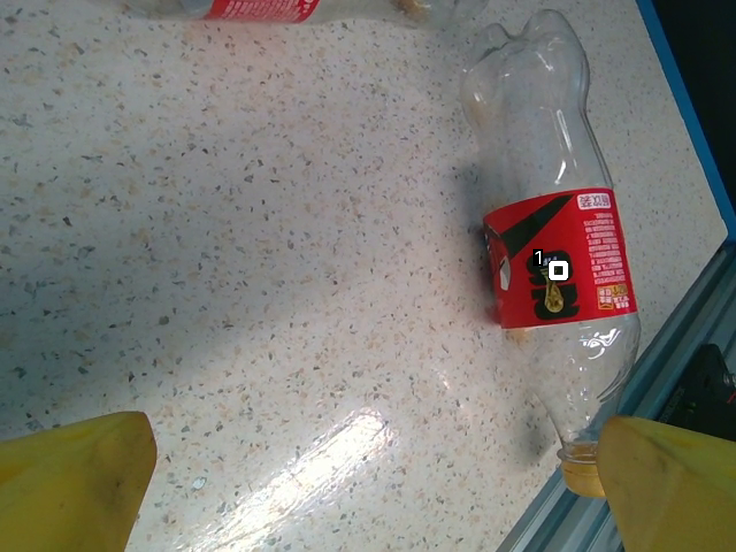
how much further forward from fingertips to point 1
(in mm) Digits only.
128

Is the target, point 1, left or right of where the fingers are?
right

